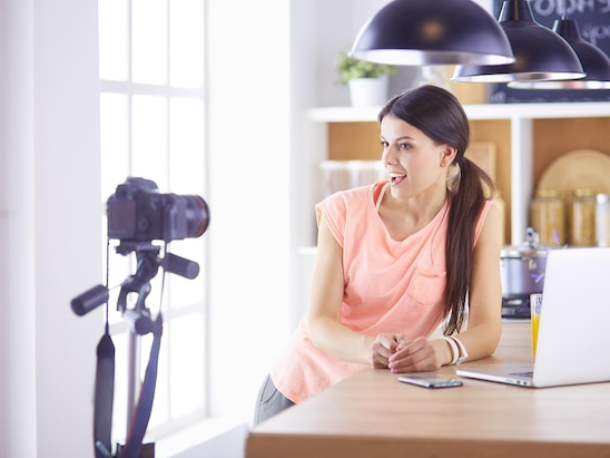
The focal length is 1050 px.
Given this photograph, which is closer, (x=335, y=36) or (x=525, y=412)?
(x=525, y=412)

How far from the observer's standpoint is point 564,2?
4263 millimetres

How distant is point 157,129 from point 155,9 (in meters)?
0.43

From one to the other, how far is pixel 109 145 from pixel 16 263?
0.77 m

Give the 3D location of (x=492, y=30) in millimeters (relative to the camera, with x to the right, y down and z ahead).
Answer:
(382, -403, 2144)

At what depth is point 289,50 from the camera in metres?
4.13

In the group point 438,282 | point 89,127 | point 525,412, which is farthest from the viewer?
point 89,127

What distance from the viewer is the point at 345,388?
1.97m

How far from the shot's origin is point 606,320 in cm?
202

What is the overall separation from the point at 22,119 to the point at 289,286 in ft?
5.40

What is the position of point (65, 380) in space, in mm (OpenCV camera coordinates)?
(-674, 426, 2951)

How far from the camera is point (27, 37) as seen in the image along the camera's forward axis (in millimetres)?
2761

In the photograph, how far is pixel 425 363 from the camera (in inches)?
85.5

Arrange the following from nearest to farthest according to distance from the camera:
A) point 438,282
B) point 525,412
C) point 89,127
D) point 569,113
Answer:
point 525,412, point 438,282, point 89,127, point 569,113

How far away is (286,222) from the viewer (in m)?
4.18

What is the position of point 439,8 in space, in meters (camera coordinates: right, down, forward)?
(0.27, -0.44, 2.11)

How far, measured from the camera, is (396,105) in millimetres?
2602

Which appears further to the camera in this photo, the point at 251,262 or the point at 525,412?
the point at 251,262

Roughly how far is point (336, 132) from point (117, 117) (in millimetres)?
1318

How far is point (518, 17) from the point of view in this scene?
2694mm

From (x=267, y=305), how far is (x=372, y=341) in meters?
1.91

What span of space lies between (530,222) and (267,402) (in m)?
1.97

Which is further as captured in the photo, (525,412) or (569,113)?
(569,113)
